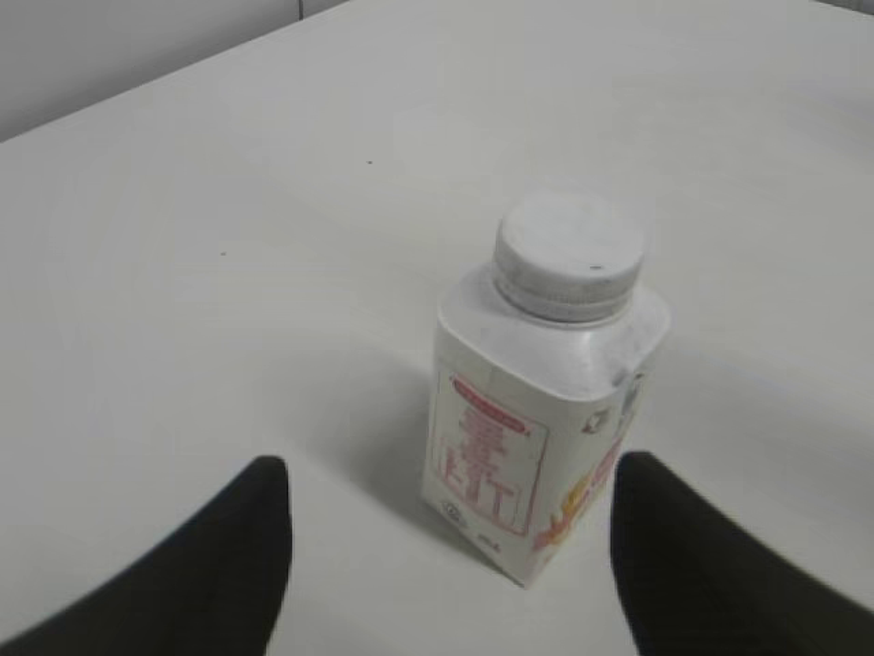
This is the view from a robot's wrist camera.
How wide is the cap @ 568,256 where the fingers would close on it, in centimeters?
I'd put it at 3.4 cm.
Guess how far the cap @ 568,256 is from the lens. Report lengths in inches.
Maybe 6.2 in.
